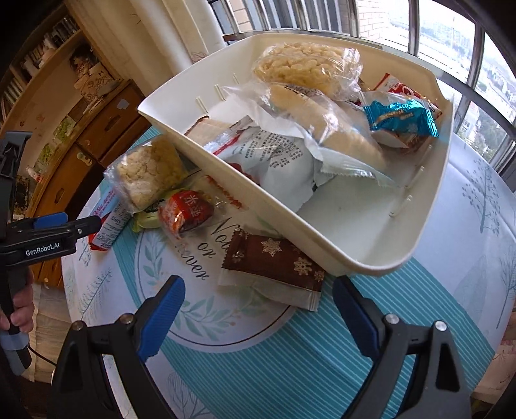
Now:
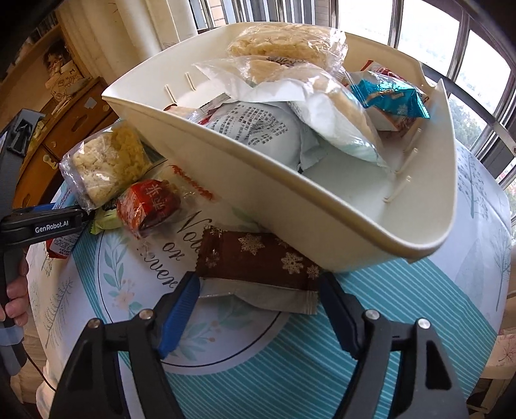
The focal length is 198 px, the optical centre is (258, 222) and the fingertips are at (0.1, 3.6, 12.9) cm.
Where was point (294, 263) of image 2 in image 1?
[304, 267]
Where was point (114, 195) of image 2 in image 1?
[155, 200]
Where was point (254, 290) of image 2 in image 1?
[268, 286]
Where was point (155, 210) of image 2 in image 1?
[192, 217]
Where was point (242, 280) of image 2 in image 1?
[260, 276]
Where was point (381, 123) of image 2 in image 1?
[391, 142]
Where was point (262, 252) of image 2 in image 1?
[279, 255]
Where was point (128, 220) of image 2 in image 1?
[169, 224]
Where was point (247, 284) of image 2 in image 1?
[264, 280]
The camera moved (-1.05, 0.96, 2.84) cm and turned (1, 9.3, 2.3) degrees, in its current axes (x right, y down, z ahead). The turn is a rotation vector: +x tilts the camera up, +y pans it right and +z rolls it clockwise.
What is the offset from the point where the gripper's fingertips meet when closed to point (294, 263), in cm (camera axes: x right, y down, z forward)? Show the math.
Match in image 1: (304, 267)
Lens distortion: small
With the camera's turn undone = (304, 267) rotated by (-1, -9.3, -2.3) degrees = (273, 268)
Shift in x = 273 - 294 = -21 px
Pixels from centre = 273 - 258 = 15 px
Depth = (focal length * move right - pixels from centre * move ahead) / shift = (198 * (-1.05) - 15 * 2.84) / (-21) = (-207.9 - 42.6) / (-21) = -250.5 / (-21) = 11.9 cm
Right of the camera: about 2.3 cm
Down from the camera: about 2.6 cm
From the fingertips = (right, down, depth) - fingertips = (2.3, 2.6, 11.9) - (0.1, 3.6, 12.9) = (2.2, -1.0, -1.0) cm
Is that point where the fingertips would close? maybe
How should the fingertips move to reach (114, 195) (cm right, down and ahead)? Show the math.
Match in image 1: (155, 200)
Lens distortion: too large to triangulate
Depth: about 14.9 cm
Right of the camera: about -13.7 cm
Down from the camera: about -2.5 cm
From the fingertips = (right, down, depth) - fingertips = (-13.7, -2.5, 14.9) - (0.1, 3.6, 12.9) = (-13.8, -6.1, 2.0) cm
Is that point where the fingertips would close? no
